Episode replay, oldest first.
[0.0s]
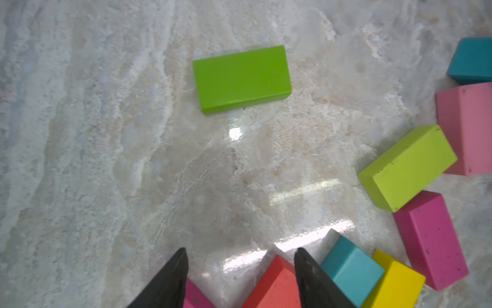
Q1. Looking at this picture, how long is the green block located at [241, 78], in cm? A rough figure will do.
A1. 6 centimeters

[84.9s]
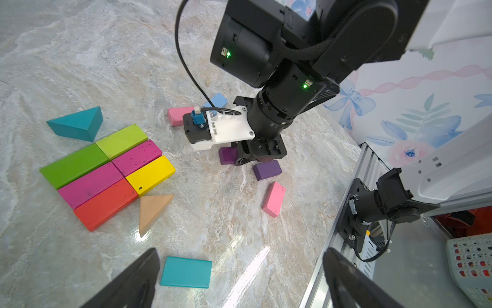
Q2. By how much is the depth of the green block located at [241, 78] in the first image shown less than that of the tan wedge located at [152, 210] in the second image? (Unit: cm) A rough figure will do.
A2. 11 centimeters

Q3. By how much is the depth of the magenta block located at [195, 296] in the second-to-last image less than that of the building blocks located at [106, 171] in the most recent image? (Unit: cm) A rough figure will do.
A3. 11 centimeters

